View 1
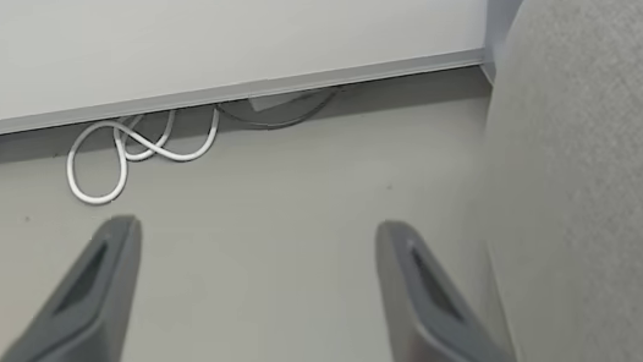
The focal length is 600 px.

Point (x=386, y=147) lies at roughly 71.1 centimeters from the camera.
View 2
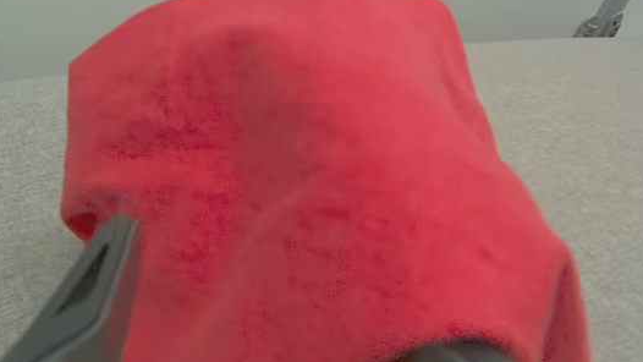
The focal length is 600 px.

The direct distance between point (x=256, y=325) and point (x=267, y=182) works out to 3.1 centimeters.
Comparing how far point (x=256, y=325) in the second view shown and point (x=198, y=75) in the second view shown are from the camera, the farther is point (x=198, y=75) in the second view shown.
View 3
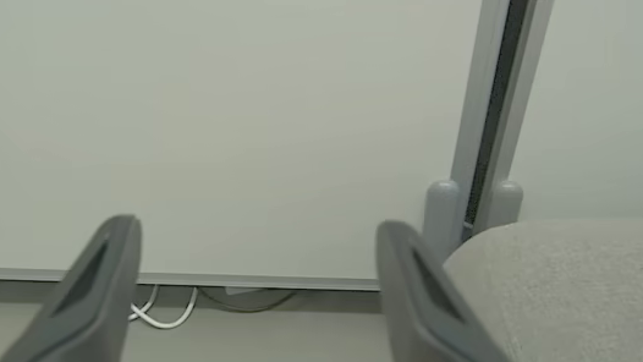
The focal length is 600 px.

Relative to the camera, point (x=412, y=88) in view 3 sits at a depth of 72.9 centimeters.
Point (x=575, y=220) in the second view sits 31.9 centimeters from the camera.
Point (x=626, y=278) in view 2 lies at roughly 29.4 centimeters from the camera.
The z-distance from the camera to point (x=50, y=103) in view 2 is 31.5 centimeters.
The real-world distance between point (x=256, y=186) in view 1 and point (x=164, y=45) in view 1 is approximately 18.7 centimeters.
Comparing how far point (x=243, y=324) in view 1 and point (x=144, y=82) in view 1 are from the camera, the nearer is point (x=243, y=324) in view 1.
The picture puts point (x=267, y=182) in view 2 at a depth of 11.9 centimeters.
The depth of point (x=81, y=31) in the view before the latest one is 60.9 centimeters.
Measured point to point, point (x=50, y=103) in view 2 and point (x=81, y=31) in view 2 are 33.2 centimeters apart.
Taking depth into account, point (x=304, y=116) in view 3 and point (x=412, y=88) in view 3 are 13.2 centimeters apart.
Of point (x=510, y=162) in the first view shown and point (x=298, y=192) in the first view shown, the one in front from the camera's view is point (x=510, y=162) in the first view shown.
